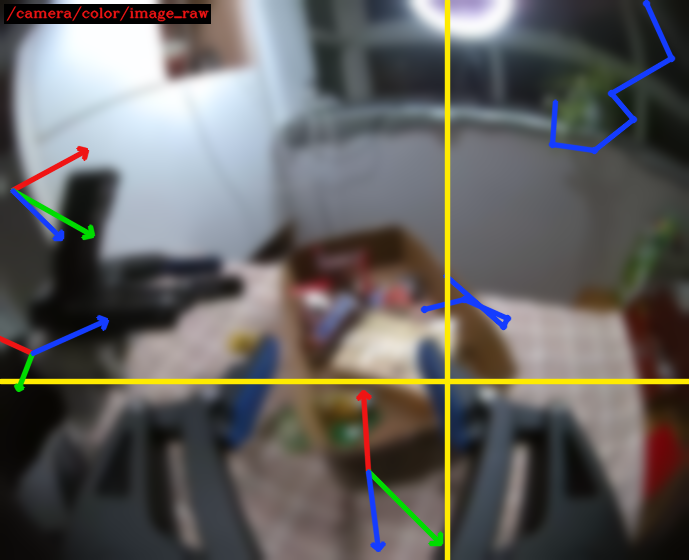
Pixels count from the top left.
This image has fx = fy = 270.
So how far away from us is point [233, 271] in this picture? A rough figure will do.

Around 17 in

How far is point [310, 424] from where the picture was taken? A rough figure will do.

Around 7 in

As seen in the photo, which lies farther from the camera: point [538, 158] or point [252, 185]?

Point [252, 185]

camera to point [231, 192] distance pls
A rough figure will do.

Around 24 in

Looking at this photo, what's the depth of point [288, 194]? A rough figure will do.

Around 33 in

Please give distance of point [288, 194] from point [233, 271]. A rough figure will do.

Around 18 in

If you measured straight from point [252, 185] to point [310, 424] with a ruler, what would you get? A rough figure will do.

Around 26 in

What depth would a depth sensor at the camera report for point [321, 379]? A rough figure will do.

Around 10 in

